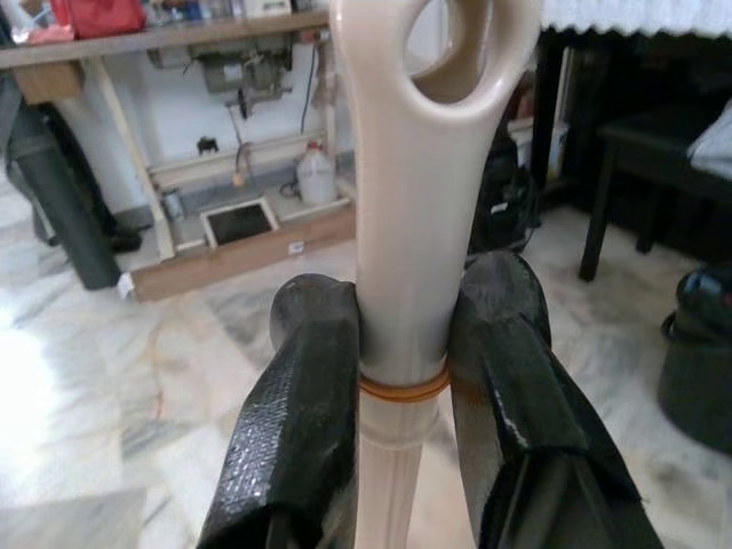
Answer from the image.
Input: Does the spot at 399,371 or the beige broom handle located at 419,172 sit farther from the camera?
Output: spot at 399,371
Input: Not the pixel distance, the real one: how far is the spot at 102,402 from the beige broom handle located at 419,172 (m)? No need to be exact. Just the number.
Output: 1.30
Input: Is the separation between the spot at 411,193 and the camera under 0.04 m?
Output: No
